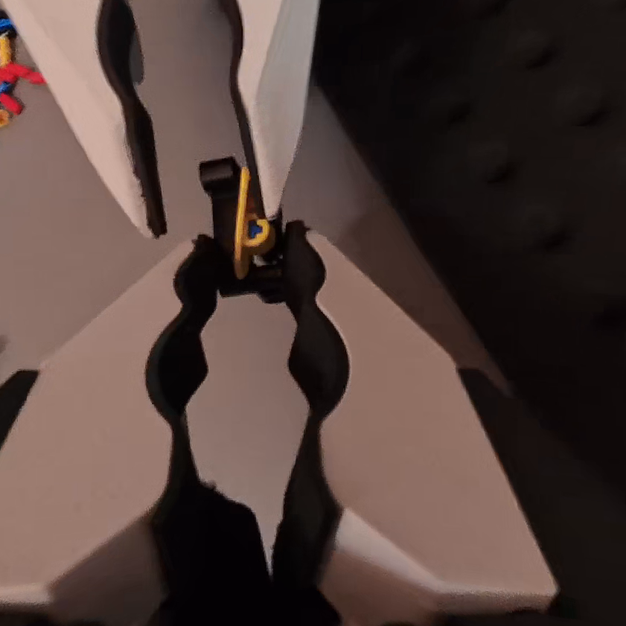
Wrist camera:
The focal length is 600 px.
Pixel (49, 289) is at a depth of 229 mm.
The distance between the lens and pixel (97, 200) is 231 mm.
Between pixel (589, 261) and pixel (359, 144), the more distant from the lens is pixel (359, 144).
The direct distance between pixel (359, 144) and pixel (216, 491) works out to 115 mm.
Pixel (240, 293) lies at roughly 141 mm from the camera.
